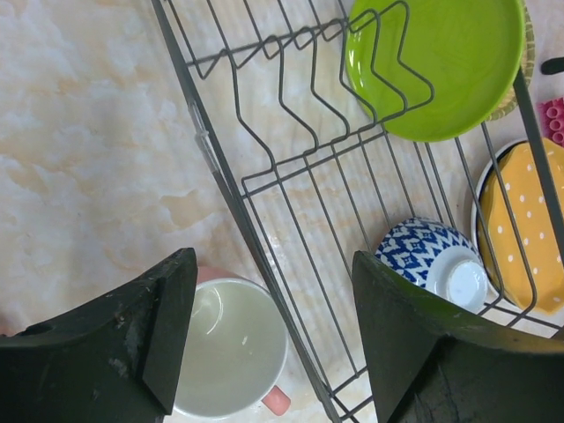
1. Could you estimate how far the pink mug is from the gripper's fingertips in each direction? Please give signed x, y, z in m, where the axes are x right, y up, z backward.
(-0.023, -0.067, -0.118)
